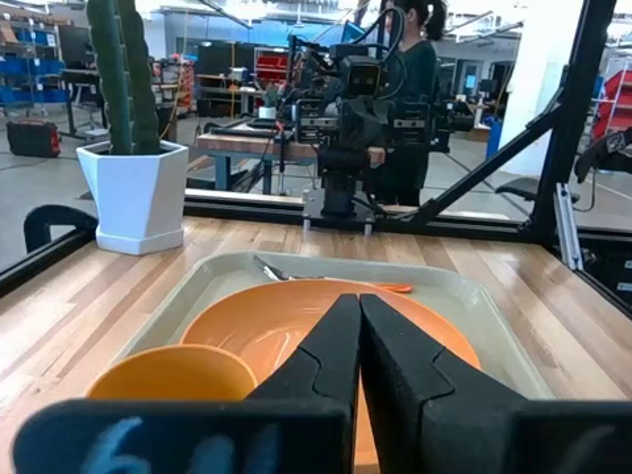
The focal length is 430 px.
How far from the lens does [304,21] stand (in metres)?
4.567

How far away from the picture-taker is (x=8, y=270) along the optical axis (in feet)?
1.656

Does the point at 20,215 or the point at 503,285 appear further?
the point at 20,215

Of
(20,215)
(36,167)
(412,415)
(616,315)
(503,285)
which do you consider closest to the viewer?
(412,415)

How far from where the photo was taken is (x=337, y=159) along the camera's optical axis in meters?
0.721

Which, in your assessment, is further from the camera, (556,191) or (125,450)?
(556,191)

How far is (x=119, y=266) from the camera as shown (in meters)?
0.564

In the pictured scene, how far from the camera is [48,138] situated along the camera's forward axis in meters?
4.592

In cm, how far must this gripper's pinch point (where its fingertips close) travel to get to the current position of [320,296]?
37.0

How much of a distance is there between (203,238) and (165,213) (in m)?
0.088

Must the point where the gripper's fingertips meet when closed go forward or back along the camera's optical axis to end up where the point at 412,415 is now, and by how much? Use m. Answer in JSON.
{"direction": "back", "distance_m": 0.046}

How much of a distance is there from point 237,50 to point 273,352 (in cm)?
483.7

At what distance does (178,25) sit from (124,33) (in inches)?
186.26

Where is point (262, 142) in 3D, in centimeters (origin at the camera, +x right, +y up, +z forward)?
(-21.2, 37.6, 171.2)

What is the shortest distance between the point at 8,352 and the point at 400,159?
4.846 ft

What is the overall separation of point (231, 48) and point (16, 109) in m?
2.713

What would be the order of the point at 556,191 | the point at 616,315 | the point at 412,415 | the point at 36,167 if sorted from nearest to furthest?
the point at 412,415
the point at 616,315
the point at 556,191
the point at 36,167

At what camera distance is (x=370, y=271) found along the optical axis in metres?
0.574

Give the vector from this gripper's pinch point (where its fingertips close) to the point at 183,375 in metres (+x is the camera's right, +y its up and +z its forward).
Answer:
(-0.084, -0.056, 0.125)

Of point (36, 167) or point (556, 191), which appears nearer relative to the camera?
point (556, 191)

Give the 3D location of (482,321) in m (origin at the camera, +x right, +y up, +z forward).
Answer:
(0.190, -0.097, 0.482)

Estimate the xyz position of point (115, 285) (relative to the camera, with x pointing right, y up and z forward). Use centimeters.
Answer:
(-24.0, -5.8, 51.2)

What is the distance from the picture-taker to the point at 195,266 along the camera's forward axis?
1.761 ft

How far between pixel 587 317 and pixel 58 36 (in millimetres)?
5996

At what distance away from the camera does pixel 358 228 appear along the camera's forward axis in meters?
0.746

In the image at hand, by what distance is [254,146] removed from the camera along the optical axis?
1.721 meters

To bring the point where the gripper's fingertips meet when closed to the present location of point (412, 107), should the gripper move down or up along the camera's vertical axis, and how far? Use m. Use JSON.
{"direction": "up", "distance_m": 0.206}
